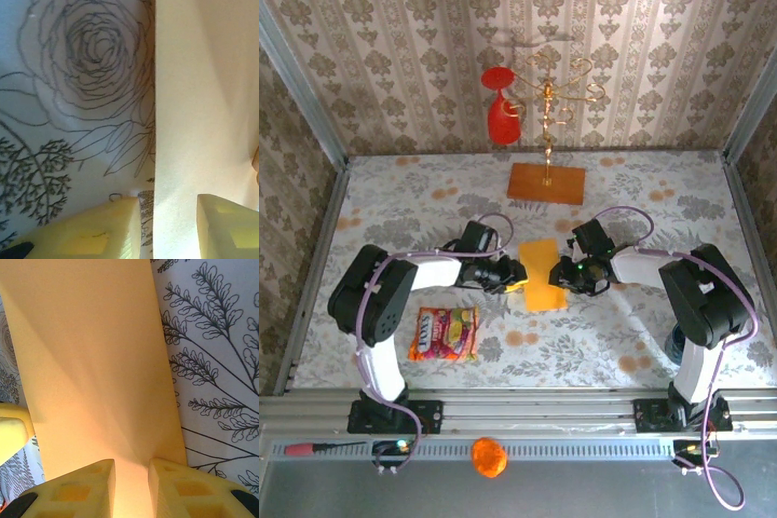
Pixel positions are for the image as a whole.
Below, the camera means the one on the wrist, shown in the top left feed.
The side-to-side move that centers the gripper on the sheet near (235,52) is 2.6 cm to the right.
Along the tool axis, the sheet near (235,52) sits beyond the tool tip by 4.1 cm.
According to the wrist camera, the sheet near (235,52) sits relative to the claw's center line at 4.1 cm up.
